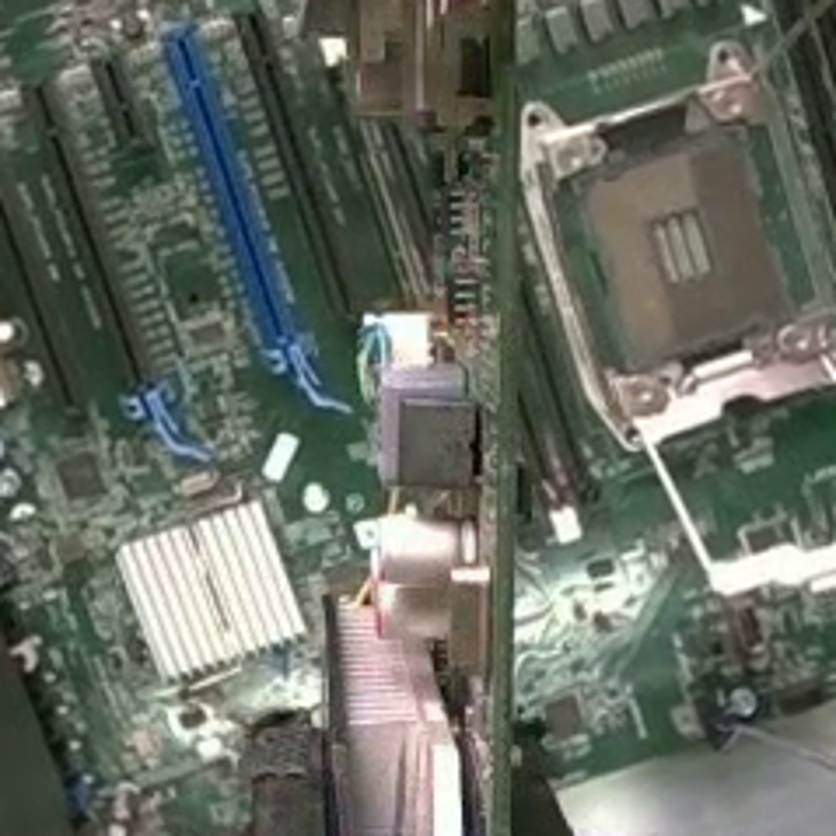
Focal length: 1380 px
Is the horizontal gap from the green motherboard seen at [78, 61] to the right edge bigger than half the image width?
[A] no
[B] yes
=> [B] yes
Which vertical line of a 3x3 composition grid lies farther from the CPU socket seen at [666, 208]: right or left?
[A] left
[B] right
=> [A] left
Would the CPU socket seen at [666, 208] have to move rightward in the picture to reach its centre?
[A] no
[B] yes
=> [A] no
